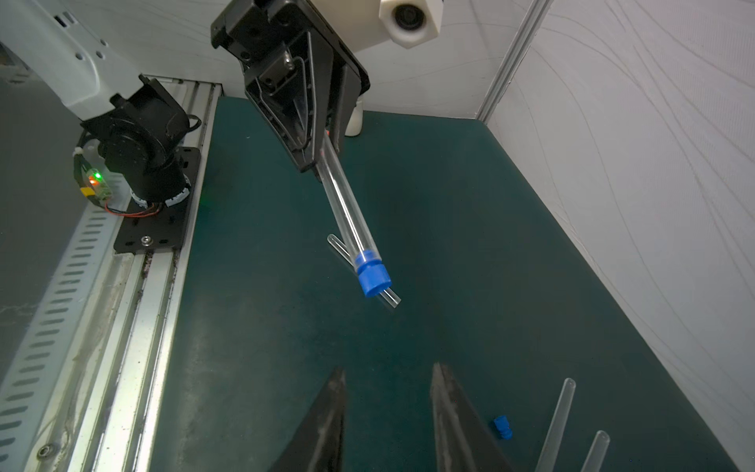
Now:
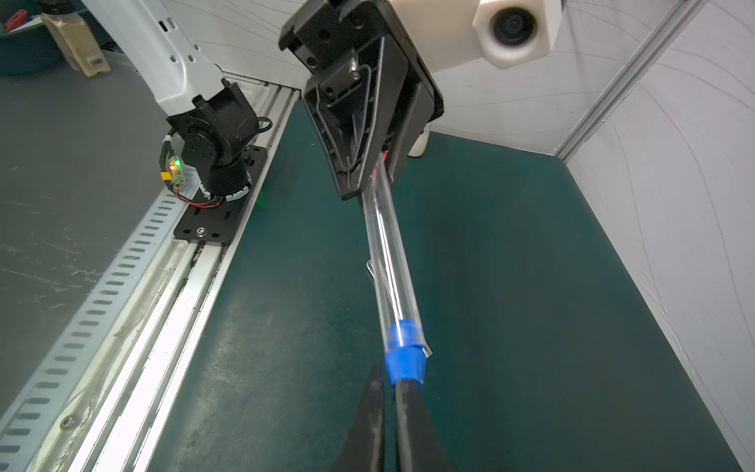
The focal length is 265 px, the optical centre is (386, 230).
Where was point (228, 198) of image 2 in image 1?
[168, 203]
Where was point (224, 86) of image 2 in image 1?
[143, 83]
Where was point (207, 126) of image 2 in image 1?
[132, 126]
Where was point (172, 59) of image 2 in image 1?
[78, 57]
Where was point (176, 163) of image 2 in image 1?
[96, 176]
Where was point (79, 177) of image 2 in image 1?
out of view
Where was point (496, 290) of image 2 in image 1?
[444, 239]
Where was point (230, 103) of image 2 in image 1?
[153, 101]
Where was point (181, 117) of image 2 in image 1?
[99, 120]
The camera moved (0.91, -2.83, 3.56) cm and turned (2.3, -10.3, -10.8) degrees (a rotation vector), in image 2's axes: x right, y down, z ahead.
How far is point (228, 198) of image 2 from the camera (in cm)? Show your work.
Match in image 1: (168, 203)
Lens distortion: small
Corrected for the turn = (168, 203) rotated by (-2.3, 10.3, 10.8) degrees = (246, 185)
Parallax in x = 246 - 228 = 18 px
Pixels from centre = 246 - 386 = -140 px
Depth = (focal length * move right - pixels from centre * move ahead) / parallax = (265 * 0.91 - (-140) * 3.56) / 18 = (241.15 - (-498.4)) / 18 = 739.55 / 18 = 41.1 cm
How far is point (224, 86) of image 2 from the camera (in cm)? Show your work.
Match in image 1: (143, 83)
Lens distortion: small, but non-square pixels can throw off triangulation
Estimated depth: about 32.5 cm
